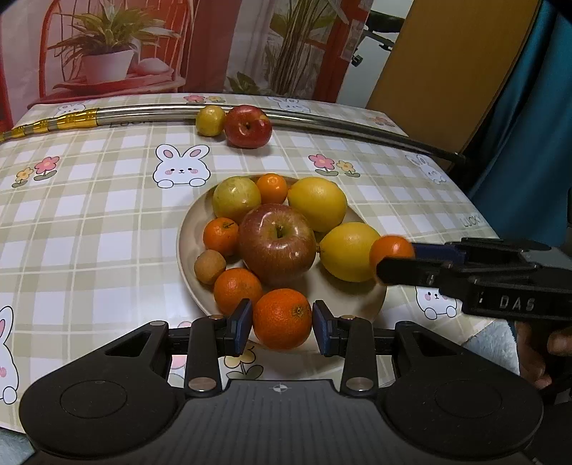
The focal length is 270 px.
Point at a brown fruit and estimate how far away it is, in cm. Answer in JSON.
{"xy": [209, 266], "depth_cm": 19.3}
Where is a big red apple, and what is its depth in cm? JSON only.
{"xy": [277, 241], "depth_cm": 17.5}
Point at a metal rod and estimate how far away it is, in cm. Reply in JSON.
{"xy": [322, 121], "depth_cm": 43.9}
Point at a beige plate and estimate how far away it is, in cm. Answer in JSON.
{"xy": [186, 246], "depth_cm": 21.6}
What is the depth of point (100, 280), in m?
0.191
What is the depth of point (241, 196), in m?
0.228
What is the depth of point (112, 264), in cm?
20.5
